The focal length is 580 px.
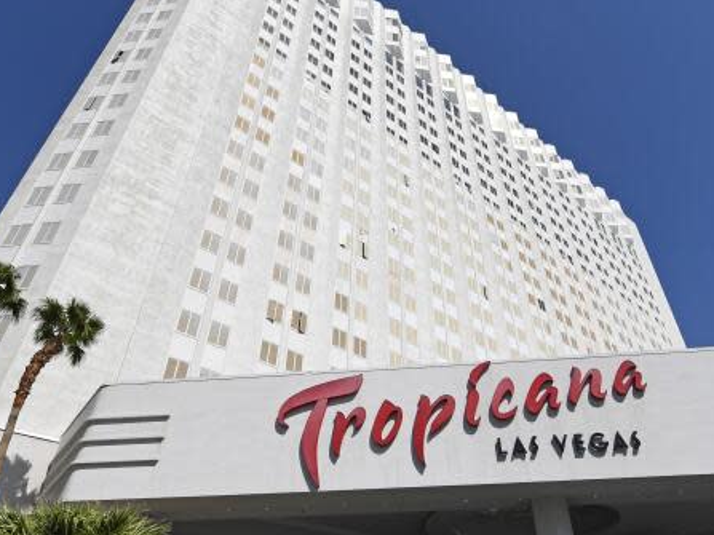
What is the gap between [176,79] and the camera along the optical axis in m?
43.5

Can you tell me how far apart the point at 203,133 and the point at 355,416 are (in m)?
29.2

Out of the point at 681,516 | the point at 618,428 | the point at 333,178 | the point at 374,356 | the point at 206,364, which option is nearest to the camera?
the point at 618,428

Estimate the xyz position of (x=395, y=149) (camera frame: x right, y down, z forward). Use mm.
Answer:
(4069, -11743, 58505)

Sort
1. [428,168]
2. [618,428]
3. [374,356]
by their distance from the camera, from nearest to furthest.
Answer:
[618,428] < [374,356] < [428,168]

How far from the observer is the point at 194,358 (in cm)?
3263

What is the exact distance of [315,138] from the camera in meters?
50.7

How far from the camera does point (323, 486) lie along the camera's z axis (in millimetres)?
17669

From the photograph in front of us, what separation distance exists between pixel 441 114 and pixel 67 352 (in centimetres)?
5340

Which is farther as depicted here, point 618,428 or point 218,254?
point 218,254

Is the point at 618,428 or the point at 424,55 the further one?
the point at 424,55

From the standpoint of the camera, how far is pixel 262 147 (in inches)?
1803

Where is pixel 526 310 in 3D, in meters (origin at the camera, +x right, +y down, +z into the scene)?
(17.00, 4.31, 55.95)

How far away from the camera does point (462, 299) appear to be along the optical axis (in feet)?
164

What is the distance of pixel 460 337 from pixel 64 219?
29.3 m

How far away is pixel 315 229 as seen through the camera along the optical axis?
4437cm

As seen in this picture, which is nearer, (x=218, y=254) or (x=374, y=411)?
(x=374, y=411)

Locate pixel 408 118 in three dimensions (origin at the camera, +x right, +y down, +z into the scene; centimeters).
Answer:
(585, -1614, 6400)

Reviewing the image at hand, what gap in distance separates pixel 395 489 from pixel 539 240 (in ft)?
180

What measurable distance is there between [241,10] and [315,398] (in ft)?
144

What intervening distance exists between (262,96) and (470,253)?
23.3 metres

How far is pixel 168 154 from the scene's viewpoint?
39291 mm

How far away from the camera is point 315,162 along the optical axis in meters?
48.9
